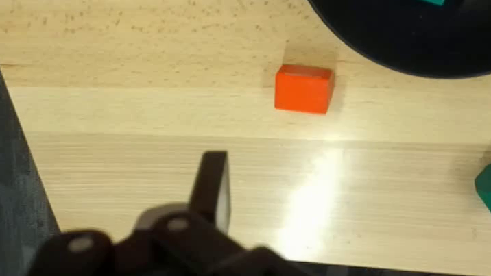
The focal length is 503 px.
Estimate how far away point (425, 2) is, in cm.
31.3
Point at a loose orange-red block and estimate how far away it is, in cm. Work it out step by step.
Location: (303, 92)
Edges: (274, 85), (332, 92)
Size in pixels = √((332 - 274)² + (92 - 85)²) = 58 px
Physical size ≈ 4.0 cm
Depth = focal length · physical size / size in pixels = 503 · 4.0 / 58 = 34.7 cm
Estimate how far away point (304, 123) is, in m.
0.383
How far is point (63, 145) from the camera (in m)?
0.443
